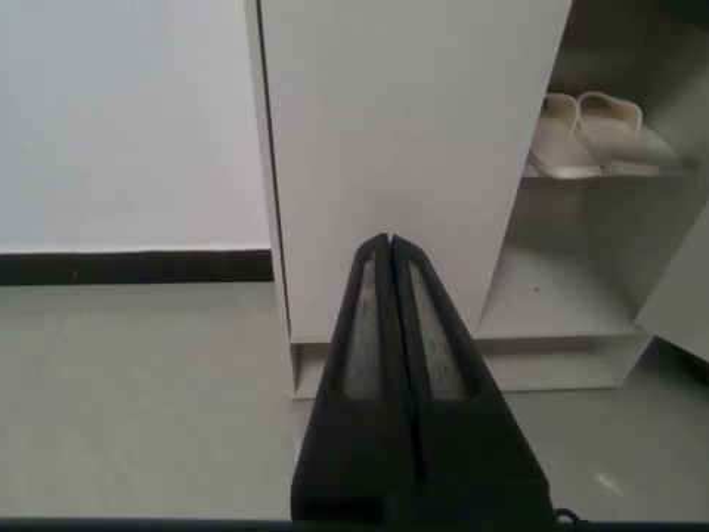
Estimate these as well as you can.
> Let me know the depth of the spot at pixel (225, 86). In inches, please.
approximately 24 inches
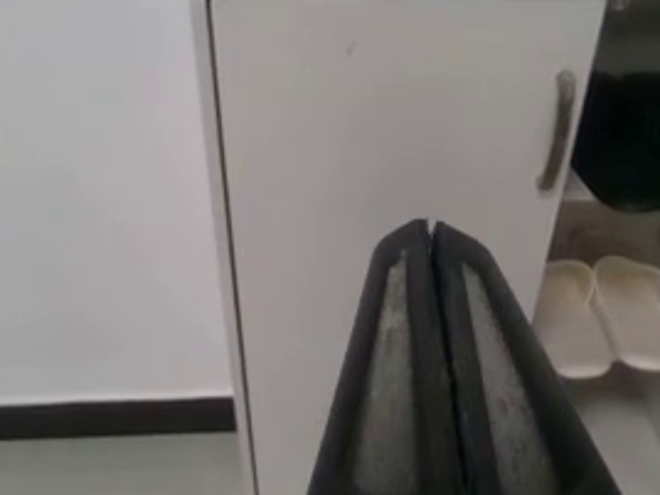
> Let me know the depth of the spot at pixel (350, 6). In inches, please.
approximately 17 inches
